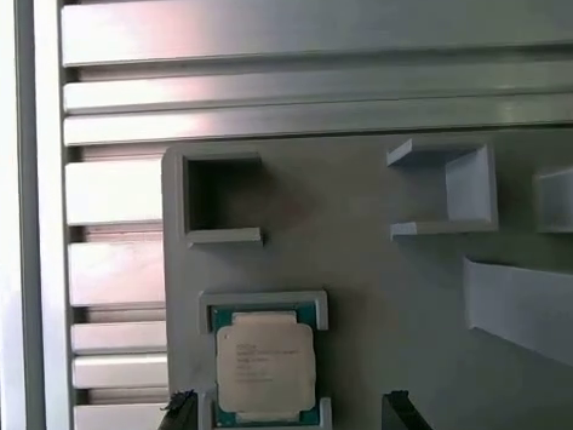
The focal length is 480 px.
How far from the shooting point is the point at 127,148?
236 mm

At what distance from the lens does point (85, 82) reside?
0.235 m

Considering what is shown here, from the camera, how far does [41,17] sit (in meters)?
0.235

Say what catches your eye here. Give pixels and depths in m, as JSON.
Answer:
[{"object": "grey fixture", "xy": [384, 262], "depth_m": 0.229}, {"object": "cpu", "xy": [263, 363], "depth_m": 0.210}]

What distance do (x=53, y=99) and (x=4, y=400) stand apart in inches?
5.93

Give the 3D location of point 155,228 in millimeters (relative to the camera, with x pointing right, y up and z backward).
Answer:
(-65, -7, -235)

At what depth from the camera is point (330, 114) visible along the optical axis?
237mm

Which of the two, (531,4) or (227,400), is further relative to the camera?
(531,4)

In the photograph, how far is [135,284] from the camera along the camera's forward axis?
23.1cm

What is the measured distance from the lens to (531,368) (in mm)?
230

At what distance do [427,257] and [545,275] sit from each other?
67 millimetres

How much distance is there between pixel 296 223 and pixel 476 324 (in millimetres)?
95

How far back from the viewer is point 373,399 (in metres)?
0.227

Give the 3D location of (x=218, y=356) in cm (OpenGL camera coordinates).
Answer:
(-3.0, -6.2, -20.9)

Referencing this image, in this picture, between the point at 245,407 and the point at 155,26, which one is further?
the point at 155,26

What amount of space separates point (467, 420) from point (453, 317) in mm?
49

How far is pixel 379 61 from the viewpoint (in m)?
0.240
